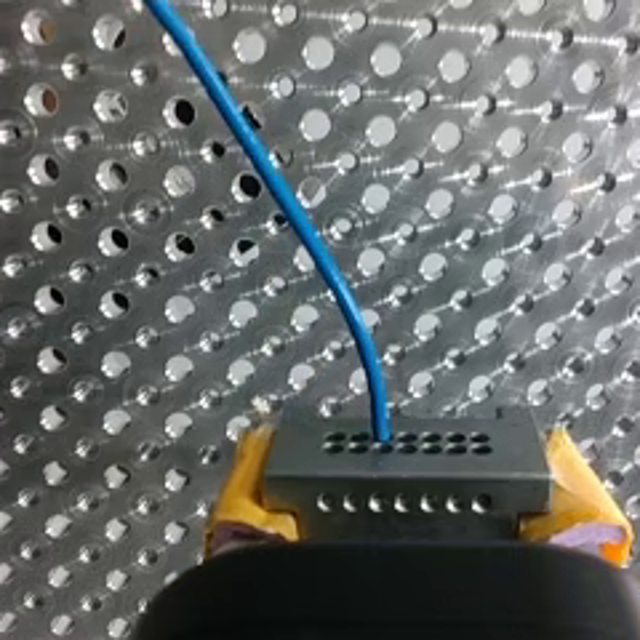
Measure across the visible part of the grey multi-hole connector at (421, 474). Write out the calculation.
True size ≈ 4.0 cm
Endpoints: (265, 474), (548, 474)
Size in pixels = 548 - 265 = 283 px
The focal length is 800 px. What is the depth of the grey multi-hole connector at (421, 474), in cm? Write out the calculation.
Depth = focal length * true size / size in pixels = 800 * 4.0 / 283 = 11.3 cm
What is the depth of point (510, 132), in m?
0.24
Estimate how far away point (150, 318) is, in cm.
25.8
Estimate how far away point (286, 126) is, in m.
0.24
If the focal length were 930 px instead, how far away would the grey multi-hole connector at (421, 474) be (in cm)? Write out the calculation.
Depth = focal length * true size / size in pixels = 930 * 4.0 / 283 = 13.1 cm
